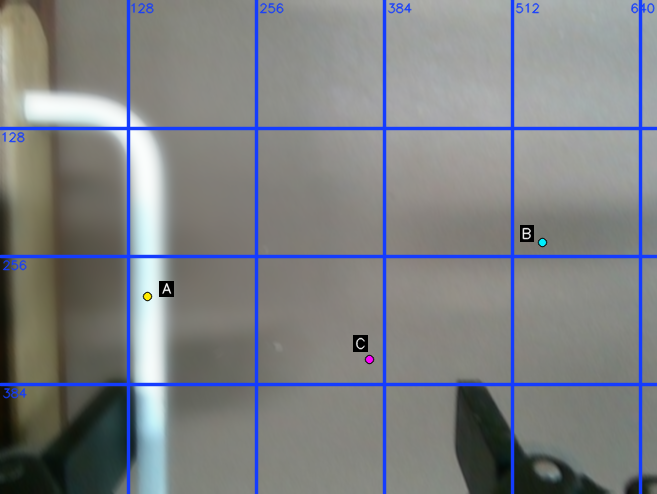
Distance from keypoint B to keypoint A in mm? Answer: 252
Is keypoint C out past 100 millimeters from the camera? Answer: yep
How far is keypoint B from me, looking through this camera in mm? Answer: 317
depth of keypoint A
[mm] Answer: 132
